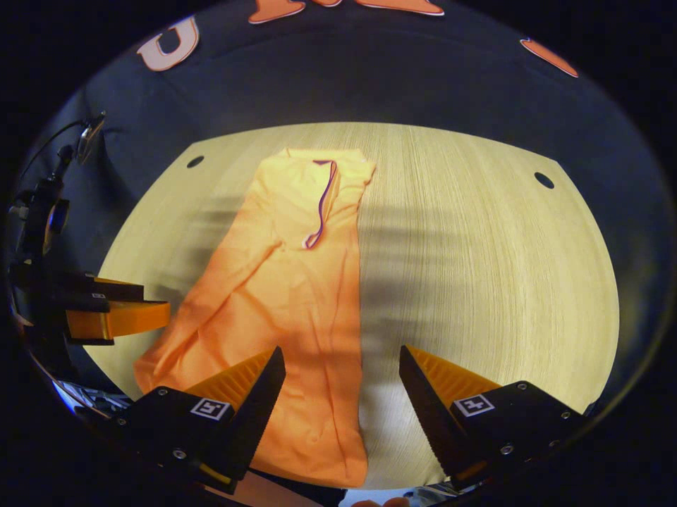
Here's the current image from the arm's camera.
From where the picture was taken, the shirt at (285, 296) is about 23.4 cm away.
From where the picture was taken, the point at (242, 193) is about 34.9 cm away.
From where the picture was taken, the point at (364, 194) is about 31.9 cm away.
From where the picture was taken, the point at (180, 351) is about 20.0 cm away.
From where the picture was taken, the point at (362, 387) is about 18.2 cm away.
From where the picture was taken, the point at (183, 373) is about 18.6 cm away.
